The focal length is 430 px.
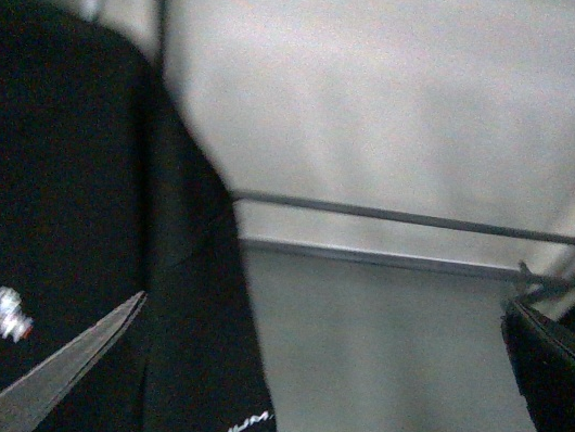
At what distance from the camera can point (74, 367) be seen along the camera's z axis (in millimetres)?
71

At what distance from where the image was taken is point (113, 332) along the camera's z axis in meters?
0.08

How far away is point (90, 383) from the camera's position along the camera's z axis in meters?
0.07

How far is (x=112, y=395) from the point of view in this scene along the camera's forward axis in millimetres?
81

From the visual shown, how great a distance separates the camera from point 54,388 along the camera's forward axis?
6.6 cm

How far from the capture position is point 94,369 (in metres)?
0.07

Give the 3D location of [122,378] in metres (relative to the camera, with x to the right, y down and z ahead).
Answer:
(-0.033, 0.032, 0.084)

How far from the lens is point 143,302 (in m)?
0.09

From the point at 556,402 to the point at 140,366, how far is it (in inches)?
3.25

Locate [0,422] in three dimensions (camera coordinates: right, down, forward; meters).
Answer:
(-0.041, 0.029, 0.059)

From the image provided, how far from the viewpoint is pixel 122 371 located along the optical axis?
84 mm

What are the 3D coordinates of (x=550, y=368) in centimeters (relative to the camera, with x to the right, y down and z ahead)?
(5.0, 2.9, 8.1)

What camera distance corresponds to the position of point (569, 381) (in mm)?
76
